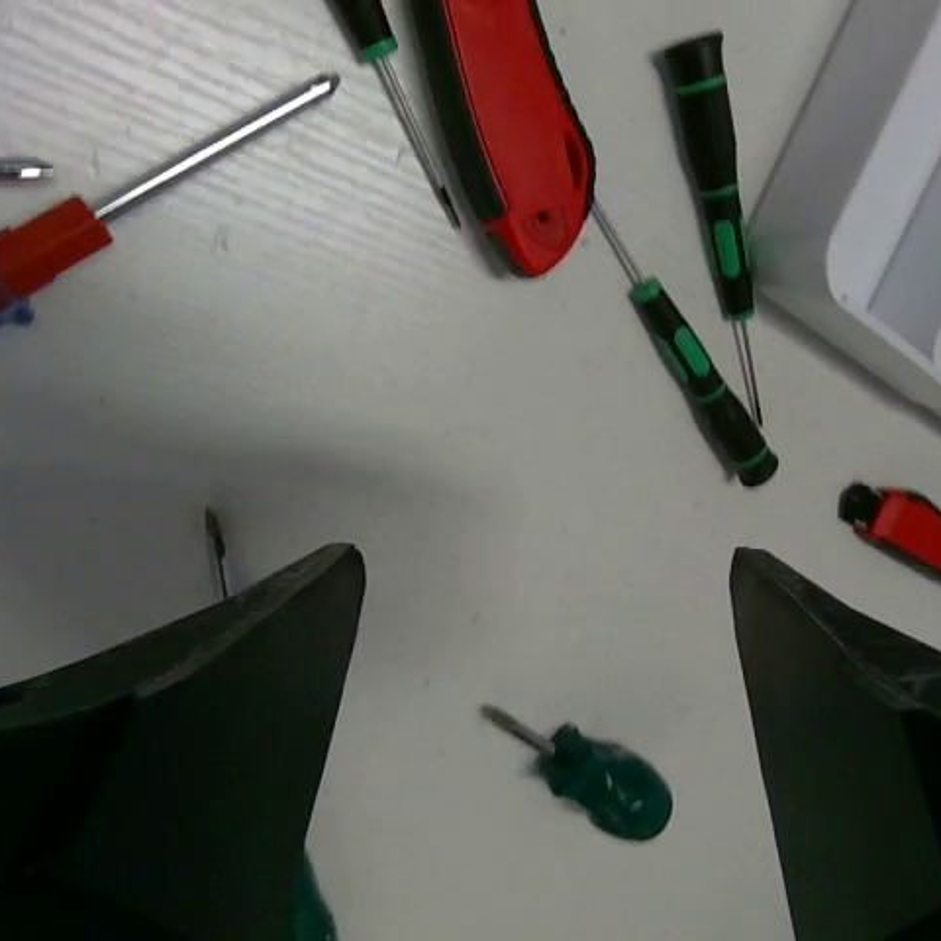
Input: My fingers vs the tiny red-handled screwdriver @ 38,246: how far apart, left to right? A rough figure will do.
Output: 11 centimetres to the left
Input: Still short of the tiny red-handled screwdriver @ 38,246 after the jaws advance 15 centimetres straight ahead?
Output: no
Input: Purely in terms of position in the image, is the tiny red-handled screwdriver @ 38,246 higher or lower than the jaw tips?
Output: higher
